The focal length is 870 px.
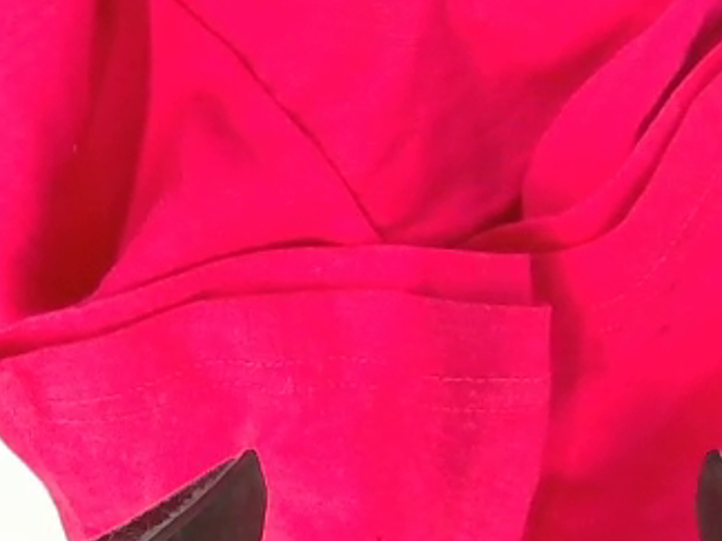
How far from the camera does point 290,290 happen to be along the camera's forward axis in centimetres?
18.5

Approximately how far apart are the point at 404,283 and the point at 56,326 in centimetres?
7.0

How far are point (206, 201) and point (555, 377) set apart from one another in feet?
0.274

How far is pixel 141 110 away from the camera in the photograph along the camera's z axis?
0.669 feet

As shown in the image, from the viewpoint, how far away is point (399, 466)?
0.598 feet

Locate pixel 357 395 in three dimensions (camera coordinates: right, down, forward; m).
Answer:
(0.000, 0.026, 0.183)

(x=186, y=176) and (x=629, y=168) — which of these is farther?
(x=186, y=176)

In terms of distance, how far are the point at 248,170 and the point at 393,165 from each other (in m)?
0.031

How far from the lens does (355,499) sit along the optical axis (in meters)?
0.187

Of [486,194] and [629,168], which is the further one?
[486,194]

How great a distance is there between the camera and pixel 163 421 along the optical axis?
191 mm

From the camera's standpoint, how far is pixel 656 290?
0.185 meters

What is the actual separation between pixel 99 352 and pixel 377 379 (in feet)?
0.185

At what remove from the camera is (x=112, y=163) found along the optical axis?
20.1cm

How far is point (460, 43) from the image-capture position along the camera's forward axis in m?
0.201

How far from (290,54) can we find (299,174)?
0.028 meters

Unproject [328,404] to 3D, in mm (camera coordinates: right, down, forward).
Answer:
(-7, 28, 185)

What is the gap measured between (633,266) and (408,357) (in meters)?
0.052

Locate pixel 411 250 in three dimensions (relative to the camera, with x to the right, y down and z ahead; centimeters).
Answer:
(1.1, -0.4, 17.9)

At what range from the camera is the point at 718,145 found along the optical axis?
0.580ft
